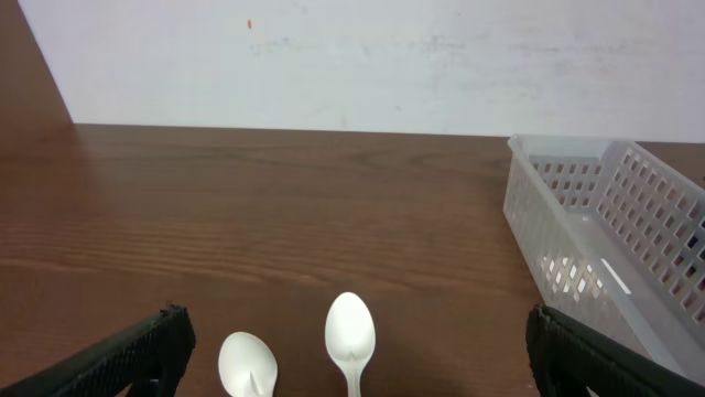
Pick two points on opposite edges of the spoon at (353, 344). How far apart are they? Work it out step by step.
Actual size ≈ 3.5 cm
Opposite edges: (326, 344), (375, 344)
Apparent size = 375 - 326 = 49 px
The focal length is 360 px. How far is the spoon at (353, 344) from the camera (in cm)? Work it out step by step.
Depth = focal length * actual size / apparent size = 360 * 3.5 / 49 = 25.7 cm
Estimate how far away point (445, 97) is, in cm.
55.4
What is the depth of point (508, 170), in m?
0.502
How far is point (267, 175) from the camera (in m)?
0.482
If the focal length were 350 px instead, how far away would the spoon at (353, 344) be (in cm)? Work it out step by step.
Depth = focal length * actual size / apparent size = 350 * 3.5 / 49 = 25.0 cm
